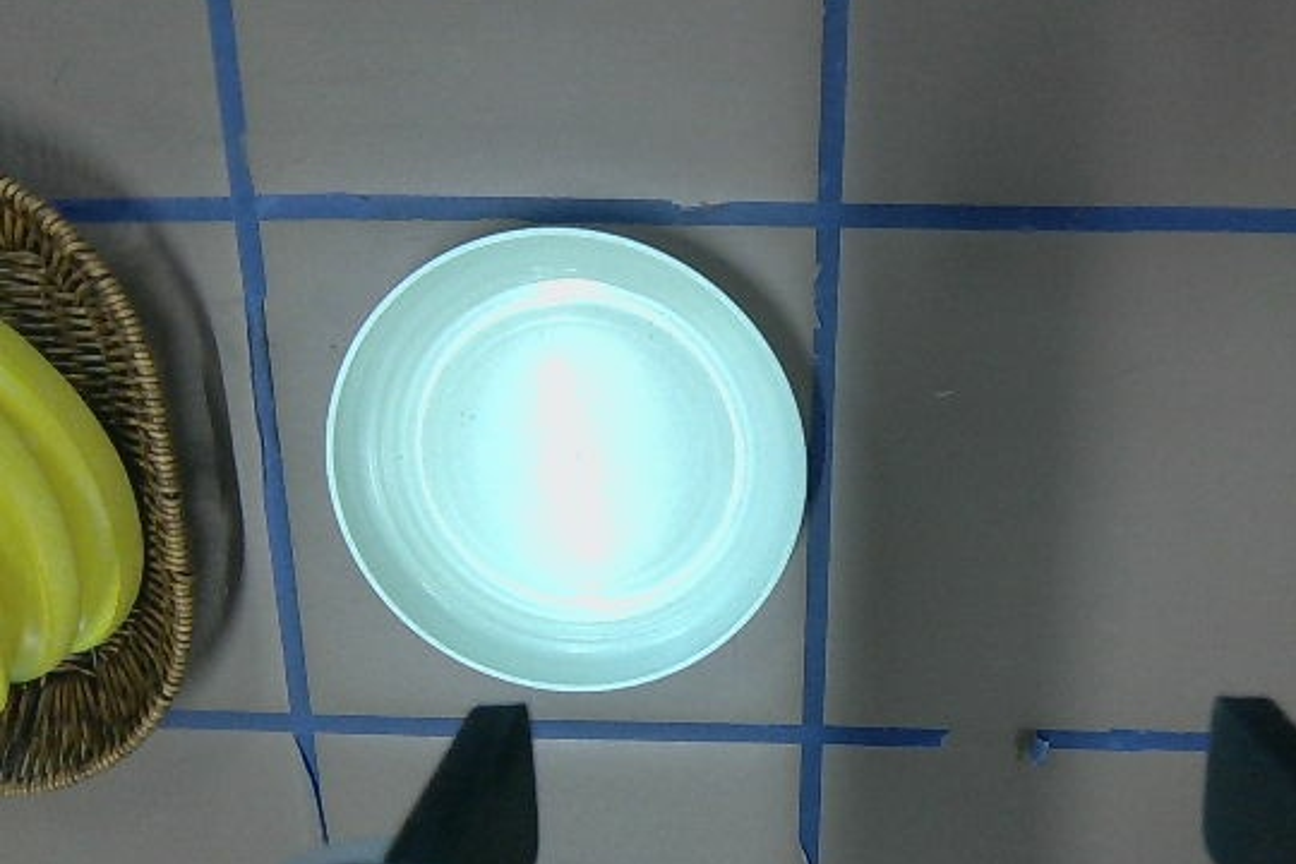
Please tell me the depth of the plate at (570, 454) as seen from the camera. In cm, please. 47.6 centimetres
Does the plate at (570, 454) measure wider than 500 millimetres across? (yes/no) No
